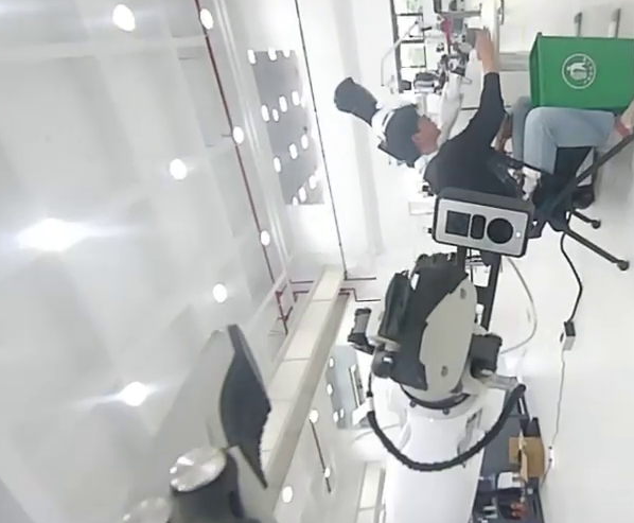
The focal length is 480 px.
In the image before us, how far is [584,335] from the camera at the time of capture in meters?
2.732

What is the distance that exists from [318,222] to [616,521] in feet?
22.446

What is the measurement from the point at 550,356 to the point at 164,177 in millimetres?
5158

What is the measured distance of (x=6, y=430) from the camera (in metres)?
5.006

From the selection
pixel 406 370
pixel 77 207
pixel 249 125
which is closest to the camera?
pixel 406 370

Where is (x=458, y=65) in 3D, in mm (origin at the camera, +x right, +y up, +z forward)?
(757, 1051, 2482)

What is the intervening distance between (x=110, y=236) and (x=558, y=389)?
4917 millimetres

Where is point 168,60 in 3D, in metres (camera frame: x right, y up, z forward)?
(-1.671, 2.478, 7.009)

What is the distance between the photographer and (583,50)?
1808 millimetres

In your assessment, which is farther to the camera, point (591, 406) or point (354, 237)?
point (354, 237)

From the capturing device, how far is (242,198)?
26.770 ft

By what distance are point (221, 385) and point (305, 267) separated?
8563 mm

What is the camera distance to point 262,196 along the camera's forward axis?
843.7 centimetres

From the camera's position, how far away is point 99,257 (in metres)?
5.920

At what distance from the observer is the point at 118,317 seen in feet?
19.771

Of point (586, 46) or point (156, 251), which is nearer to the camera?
point (586, 46)

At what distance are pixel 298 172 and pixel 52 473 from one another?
17.085 ft

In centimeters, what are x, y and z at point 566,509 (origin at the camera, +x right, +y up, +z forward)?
(194.7, -200.1, 325.5)

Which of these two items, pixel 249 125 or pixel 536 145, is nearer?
pixel 536 145

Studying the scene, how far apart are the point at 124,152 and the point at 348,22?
153.60 inches

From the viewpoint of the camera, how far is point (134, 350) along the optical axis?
616.2 cm

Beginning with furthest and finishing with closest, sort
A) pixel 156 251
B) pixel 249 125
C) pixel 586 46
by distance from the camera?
1. pixel 249 125
2. pixel 156 251
3. pixel 586 46

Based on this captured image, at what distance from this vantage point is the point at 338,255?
27.773ft
